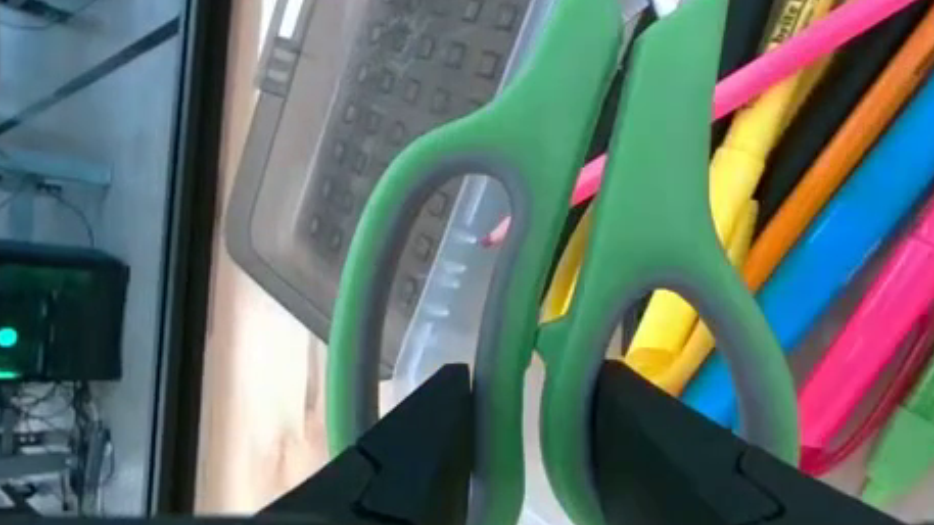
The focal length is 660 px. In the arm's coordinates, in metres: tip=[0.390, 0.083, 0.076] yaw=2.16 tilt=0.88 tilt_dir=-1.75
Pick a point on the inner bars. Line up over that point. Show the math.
Inner bars: pixel (501, 366)
Where the gripper would land: (535, 395)
Error right in the picture ≈ 0.002 m
Error up in the picture ≈ 0.005 m
Picture right, in the arm's axes = (cos(yaw), sin(yaw)) = (cos(2.16), sin(2.16)) = (-0.556, 0.831)
Picture up, in the arm's axes = (-sin(yaw), cos(yaw)) = (-0.831, -0.556)
Move = error right × picture right + error up × picture up = 0.002 × (-0.556, 0.831) + 0.005 × (-0.831, -0.556) = (-0.005, -0.001) m
New position = tip + move = (0.390, 0.083) + (-0.005, -0.001) = (0.385, 0.082) m
Length of the move = √((-0.005)² + (-0.001)²) = 0.005 m
Lined up before moving (within 0.02 m)? 0.005 < 0.02, so yes
